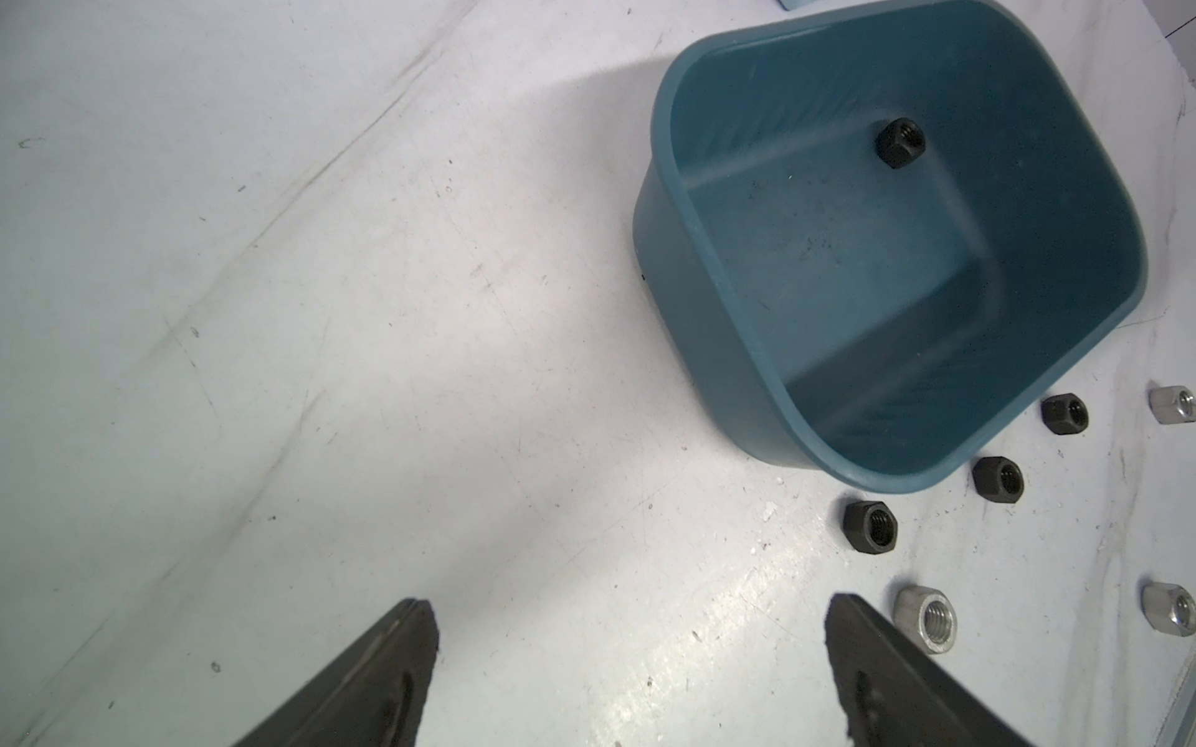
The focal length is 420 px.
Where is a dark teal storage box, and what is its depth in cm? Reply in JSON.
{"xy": [878, 304], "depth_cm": 23.0}
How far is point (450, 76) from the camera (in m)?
0.18
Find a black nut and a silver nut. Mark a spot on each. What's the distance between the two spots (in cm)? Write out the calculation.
Black nut: pixel (869, 522), depth ≈ 19.8 cm
Silver nut: pixel (924, 613), depth ≈ 19.0 cm
Offset in the image plane ≈ 4.2 cm
Depth offset = 19.8 − 19.0 = 0.8 cm
Distance = √(offset in the image plane² + depth offset²) = √(4.2² + 0.8²) = 4.3 cm
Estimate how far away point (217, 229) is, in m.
0.15
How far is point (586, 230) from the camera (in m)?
0.19
